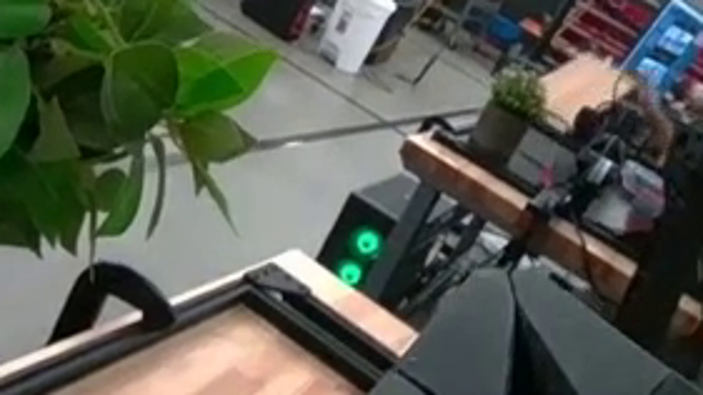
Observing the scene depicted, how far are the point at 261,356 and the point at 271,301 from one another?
0.081 metres

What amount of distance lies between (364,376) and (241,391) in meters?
0.135

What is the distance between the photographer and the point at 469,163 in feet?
5.639

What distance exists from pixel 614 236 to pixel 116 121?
1576 millimetres

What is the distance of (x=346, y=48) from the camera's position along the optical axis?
4.600 metres

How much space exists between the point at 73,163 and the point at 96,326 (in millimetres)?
499

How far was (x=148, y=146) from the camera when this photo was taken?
28.4cm

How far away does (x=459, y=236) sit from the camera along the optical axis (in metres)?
2.167

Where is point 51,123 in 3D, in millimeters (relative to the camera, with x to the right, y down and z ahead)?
(-87, -22, 246)

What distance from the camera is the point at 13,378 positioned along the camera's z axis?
622 mm

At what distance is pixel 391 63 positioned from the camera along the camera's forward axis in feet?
16.582

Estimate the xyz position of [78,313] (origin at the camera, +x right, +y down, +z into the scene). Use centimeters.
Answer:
(-23.1, 9.9, 72.9)

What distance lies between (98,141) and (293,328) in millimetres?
609

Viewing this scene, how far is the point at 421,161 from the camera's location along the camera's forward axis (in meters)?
1.719

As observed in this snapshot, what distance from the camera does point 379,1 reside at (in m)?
4.476

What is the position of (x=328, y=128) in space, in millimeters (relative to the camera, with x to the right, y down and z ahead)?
(-94, -324, 3809)

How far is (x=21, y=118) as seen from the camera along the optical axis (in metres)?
0.238
